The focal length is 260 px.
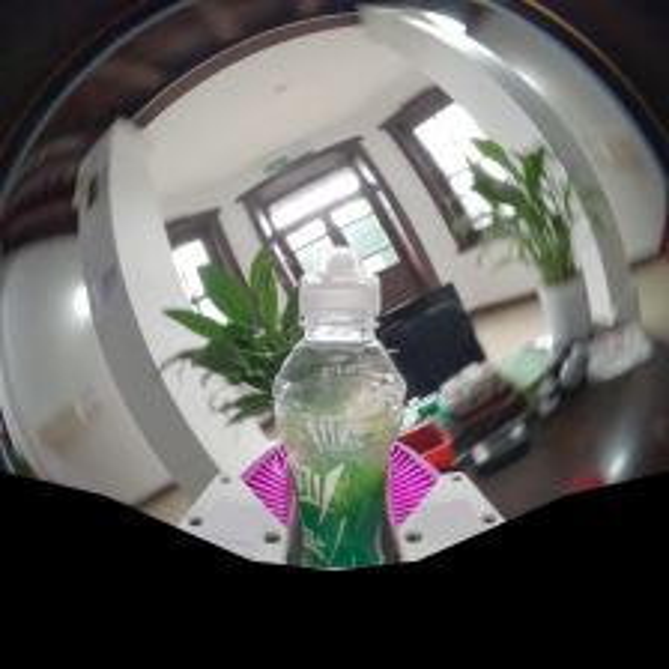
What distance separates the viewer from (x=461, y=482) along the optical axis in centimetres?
8.3

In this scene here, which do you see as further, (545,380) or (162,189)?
(162,189)

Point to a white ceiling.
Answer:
[270,91]

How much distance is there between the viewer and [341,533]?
0.313 ft

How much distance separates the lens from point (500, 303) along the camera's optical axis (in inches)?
121.70

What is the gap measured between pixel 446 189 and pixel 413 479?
3.70 metres

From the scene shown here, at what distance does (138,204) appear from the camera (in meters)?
1.06

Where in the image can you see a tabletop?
[568, 434]

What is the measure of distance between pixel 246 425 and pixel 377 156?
3.56m

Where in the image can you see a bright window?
(455, 150)

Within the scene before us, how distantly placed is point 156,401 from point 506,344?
8.927 feet

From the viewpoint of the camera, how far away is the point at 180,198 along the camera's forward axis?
2867 mm

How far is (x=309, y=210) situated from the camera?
3594 mm

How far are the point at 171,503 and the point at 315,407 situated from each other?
10.785 feet

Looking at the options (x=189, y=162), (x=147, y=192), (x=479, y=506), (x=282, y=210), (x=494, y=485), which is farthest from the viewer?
(x=282, y=210)

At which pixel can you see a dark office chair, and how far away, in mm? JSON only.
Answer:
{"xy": [440, 338], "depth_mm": 934}

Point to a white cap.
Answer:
[338,288]

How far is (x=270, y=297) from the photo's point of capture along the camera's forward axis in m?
0.49

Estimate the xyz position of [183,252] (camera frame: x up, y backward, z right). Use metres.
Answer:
(1.177, -3.206, -2.225)

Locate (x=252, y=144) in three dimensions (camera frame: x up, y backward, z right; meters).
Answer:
(2.489, -2.638, -1.108)

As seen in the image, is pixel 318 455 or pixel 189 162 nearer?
pixel 318 455

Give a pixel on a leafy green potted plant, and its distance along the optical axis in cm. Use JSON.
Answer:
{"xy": [246, 324], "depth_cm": 51.7}

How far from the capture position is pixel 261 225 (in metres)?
3.39
